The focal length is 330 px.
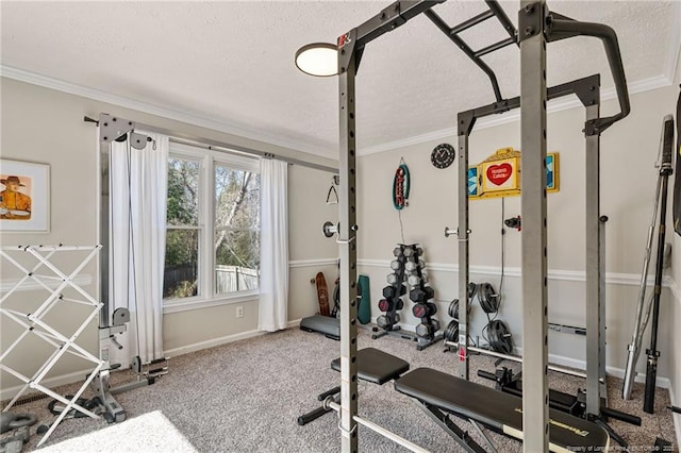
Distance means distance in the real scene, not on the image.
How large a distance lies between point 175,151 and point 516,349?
162 inches

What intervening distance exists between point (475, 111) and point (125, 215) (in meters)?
3.03

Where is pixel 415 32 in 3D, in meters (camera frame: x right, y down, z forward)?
(0.47, -1.23, 2.07)

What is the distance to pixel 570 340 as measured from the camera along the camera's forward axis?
3.08 metres

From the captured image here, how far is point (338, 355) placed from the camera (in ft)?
10.8

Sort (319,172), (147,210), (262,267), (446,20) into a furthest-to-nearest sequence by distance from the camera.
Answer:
(319,172)
(262,267)
(147,210)
(446,20)

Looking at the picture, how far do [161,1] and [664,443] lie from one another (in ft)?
11.9

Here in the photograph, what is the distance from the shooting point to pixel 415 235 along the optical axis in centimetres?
426

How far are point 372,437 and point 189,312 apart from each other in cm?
236

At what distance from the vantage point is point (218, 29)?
6.66ft

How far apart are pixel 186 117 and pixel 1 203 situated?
5.44 ft

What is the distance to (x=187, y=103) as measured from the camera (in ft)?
10.4

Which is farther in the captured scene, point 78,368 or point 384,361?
point 78,368

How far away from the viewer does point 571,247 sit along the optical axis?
10.0 ft

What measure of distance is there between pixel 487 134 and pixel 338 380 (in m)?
2.99

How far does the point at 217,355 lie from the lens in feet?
10.9

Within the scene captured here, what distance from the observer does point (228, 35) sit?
2.09 metres

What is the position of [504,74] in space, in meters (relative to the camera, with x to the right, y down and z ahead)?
(1.33, -1.23, 2.65)

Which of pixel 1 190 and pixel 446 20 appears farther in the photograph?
pixel 1 190

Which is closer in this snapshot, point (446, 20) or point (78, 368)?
point (446, 20)

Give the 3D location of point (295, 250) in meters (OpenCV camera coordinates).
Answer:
(-0.61, 0.32, 4.44)

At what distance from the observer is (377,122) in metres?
3.77

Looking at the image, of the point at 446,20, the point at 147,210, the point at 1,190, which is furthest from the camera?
the point at 147,210
